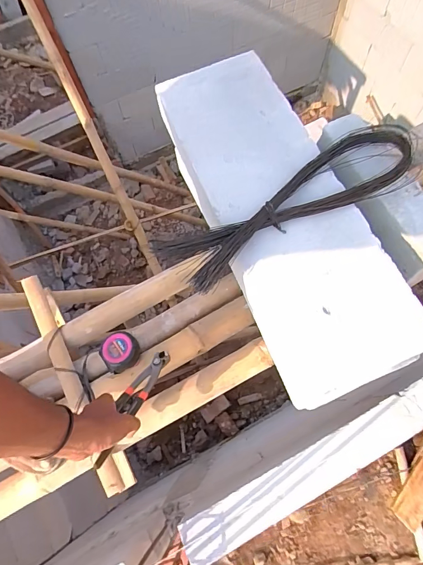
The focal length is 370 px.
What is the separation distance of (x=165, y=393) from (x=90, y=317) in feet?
0.734

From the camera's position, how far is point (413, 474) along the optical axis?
2.258 m

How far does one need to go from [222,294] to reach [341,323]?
0.325 m

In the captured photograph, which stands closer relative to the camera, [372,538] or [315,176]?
[315,176]

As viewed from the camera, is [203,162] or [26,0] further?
[26,0]

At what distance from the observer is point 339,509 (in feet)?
7.620

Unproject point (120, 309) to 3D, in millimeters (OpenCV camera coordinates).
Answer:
(-192, 56, 770)

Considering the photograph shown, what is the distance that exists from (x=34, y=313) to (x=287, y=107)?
63.7cm

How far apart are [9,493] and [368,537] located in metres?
2.448

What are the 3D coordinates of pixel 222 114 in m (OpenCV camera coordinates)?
(0.020, -0.298, 0.648)

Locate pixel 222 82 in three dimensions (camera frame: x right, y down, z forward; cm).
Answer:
(2.1, -36.4, 66.6)

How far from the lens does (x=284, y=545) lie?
2322mm

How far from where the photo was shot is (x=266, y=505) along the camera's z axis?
0.665 metres

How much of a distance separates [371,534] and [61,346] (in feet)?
8.154

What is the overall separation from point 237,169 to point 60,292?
1125 mm

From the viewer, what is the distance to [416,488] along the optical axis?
225.0 centimetres

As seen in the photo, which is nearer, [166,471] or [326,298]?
[326,298]

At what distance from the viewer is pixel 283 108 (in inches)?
25.18

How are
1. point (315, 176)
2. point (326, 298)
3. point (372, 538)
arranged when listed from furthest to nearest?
point (372, 538), point (315, 176), point (326, 298)

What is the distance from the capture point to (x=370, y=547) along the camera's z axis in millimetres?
2288

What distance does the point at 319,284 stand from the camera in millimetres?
523

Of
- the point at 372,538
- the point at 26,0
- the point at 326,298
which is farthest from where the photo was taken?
the point at 372,538

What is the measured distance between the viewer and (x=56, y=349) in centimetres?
75.1
